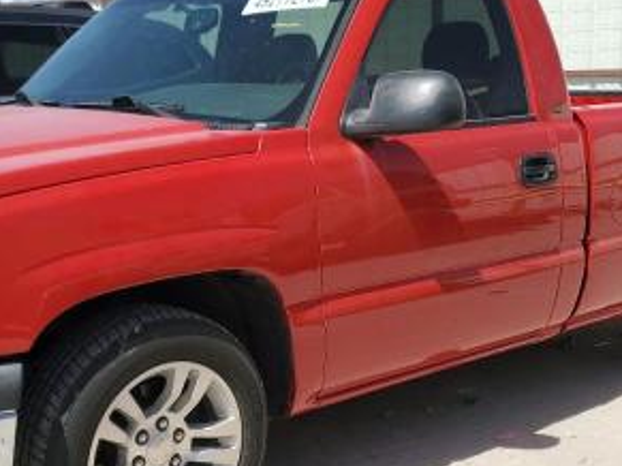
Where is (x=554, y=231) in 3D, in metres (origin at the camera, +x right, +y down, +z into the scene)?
(0.91, 0.00, 4.29)

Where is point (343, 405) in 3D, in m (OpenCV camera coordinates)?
(0.14, 0.75, 4.93)

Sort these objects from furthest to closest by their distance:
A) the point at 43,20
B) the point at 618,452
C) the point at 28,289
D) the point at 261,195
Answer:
the point at 43,20 → the point at 618,452 → the point at 261,195 → the point at 28,289

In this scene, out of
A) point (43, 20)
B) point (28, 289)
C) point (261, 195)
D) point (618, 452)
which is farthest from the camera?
point (43, 20)

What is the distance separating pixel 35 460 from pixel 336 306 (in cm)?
108

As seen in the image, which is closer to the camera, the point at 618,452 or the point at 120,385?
the point at 120,385

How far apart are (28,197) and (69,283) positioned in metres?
0.24

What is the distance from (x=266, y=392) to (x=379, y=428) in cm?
118

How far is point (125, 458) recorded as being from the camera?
3134 mm

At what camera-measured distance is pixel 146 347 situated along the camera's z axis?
9.99 ft

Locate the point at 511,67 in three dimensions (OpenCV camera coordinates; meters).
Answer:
(0.75, -0.62, 4.30)

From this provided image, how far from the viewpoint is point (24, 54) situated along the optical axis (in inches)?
274

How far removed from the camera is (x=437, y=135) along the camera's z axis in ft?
12.6

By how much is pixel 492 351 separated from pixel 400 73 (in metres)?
1.29

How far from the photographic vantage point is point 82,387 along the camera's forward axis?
115 inches

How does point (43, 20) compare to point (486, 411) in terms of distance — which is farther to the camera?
point (43, 20)

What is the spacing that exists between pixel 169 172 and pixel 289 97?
63 centimetres

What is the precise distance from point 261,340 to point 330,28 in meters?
1.05

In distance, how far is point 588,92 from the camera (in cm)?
653

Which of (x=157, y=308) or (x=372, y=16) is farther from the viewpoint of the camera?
(x=372, y=16)

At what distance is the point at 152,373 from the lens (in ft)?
10.2

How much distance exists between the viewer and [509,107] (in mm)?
4231

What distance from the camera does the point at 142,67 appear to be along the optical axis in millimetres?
4043
